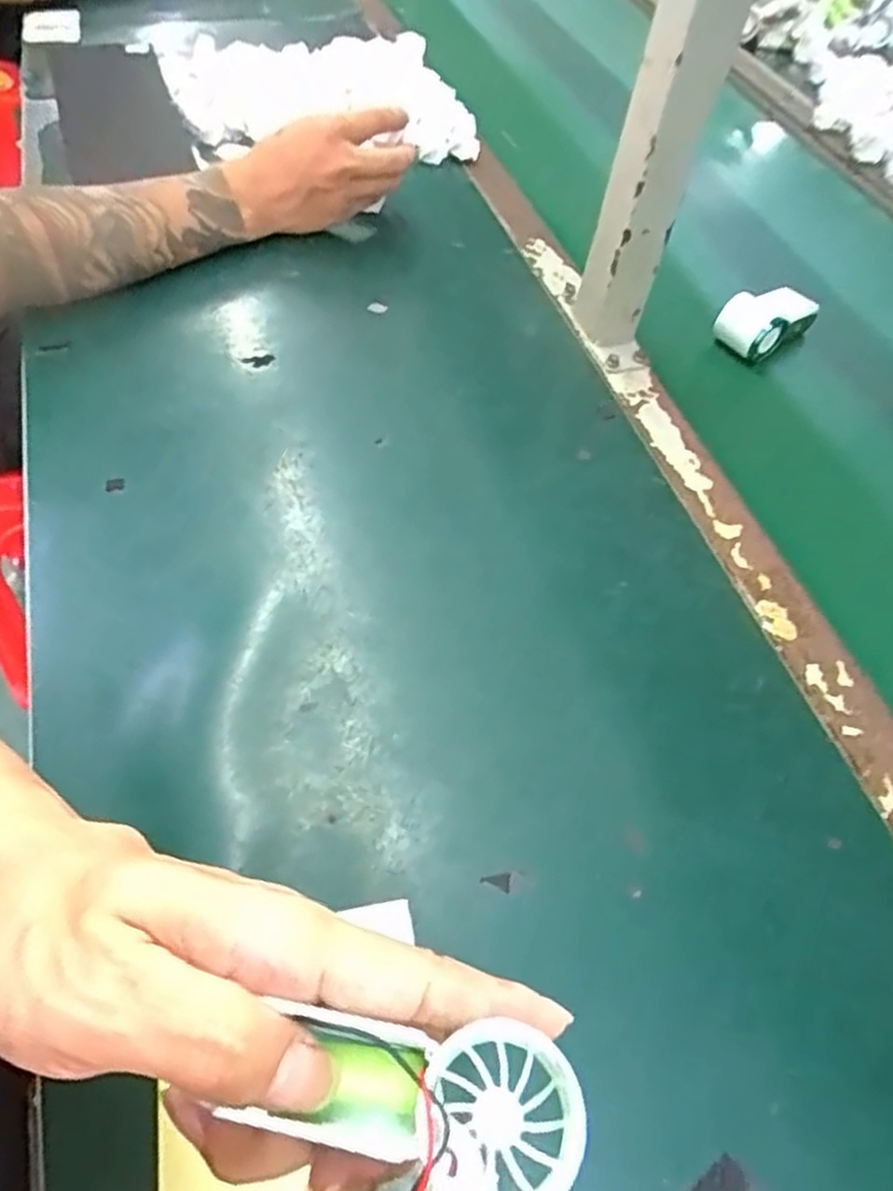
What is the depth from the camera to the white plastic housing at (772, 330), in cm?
59.2
